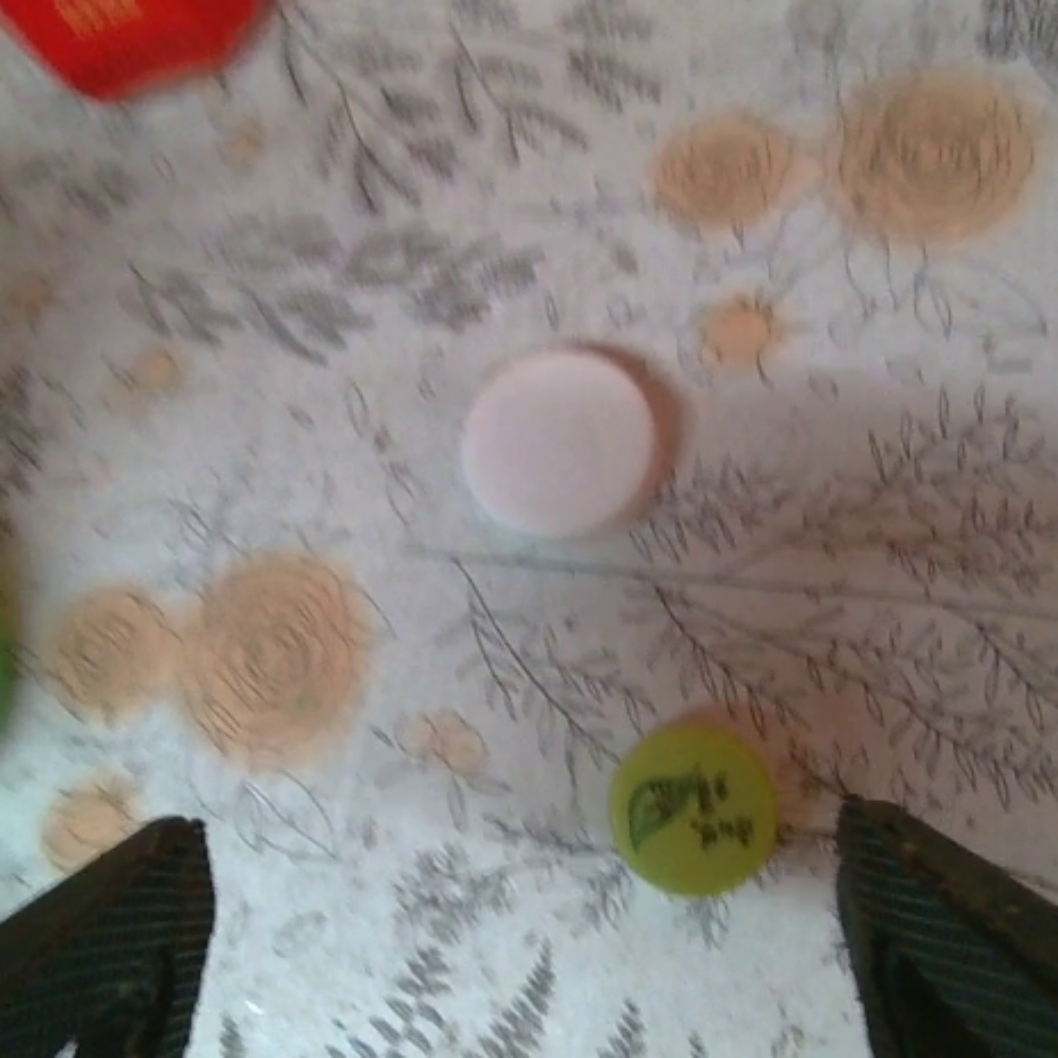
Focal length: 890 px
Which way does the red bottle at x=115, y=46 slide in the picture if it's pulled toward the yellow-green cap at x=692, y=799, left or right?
right
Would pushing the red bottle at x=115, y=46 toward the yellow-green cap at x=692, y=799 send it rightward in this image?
yes
